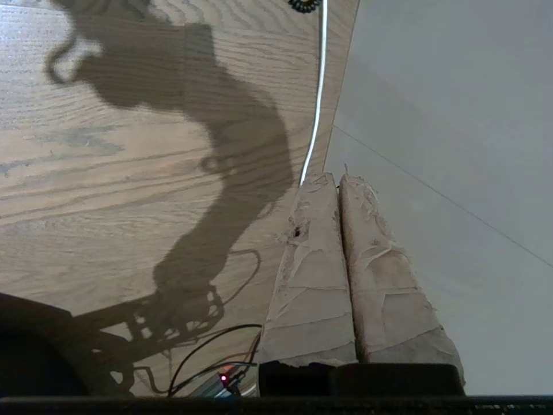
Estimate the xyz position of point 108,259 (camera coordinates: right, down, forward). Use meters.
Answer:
(-0.265, 0.082, 0.606)

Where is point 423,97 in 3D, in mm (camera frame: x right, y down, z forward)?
(205, -154, 503)

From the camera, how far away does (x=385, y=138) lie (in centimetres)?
57.8

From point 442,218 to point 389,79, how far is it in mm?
224

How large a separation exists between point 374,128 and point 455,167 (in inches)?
6.29

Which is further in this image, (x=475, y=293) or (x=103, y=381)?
(x=103, y=381)

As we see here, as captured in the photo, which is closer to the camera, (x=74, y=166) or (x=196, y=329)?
(x=74, y=166)

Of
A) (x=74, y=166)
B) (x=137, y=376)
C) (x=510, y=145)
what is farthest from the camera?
(x=137, y=376)

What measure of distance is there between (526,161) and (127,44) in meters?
0.49

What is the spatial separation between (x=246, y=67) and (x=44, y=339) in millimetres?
527

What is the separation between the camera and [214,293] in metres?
0.77

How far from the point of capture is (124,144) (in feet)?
1.72

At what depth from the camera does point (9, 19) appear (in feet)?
1.32

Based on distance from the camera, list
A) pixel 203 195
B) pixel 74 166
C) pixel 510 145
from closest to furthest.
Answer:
pixel 510 145
pixel 74 166
pixel 203 195

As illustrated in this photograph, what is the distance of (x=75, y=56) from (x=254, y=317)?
646 mm

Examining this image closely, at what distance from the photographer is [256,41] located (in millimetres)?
537

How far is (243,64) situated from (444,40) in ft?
0.91

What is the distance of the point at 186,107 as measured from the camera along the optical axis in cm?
53.8

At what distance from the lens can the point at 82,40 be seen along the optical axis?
44.0 cm

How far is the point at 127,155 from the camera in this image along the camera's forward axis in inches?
20.99

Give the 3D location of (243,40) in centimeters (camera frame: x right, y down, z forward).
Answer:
(-4.5, -23.6, 52.8)

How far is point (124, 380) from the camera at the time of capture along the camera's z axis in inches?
30.46

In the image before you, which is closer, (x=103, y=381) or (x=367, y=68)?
(x=367, y=68)
